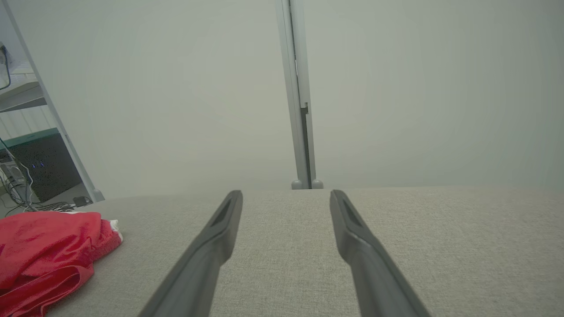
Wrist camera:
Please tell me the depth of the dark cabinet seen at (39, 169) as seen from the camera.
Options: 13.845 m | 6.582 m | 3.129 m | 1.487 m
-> 1.487 m
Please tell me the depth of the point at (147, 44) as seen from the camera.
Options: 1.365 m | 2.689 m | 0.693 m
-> 0.693 m
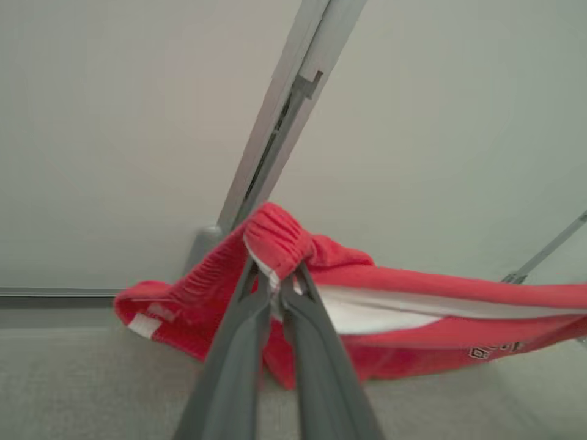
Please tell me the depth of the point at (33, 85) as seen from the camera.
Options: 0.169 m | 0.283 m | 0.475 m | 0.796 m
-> 0.283 m
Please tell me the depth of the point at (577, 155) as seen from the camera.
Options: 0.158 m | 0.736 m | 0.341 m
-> 0.736 m
